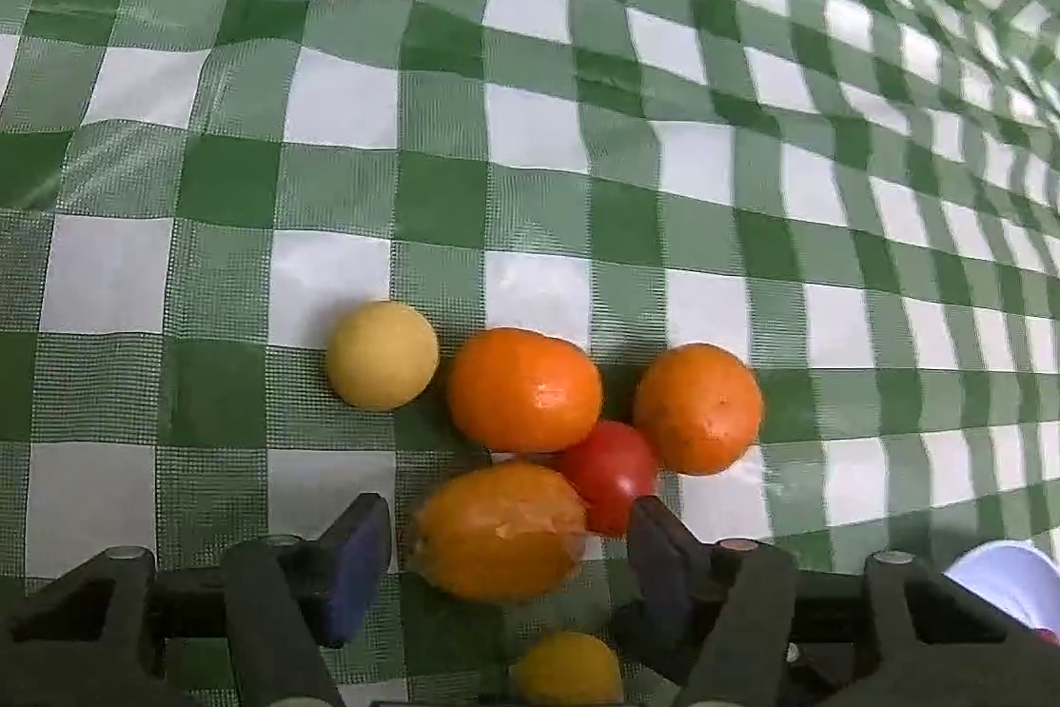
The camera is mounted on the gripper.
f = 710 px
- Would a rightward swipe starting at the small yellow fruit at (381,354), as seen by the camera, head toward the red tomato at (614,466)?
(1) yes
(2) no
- (1) yes
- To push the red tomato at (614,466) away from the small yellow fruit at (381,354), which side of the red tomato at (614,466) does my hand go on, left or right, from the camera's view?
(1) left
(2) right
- (1) left
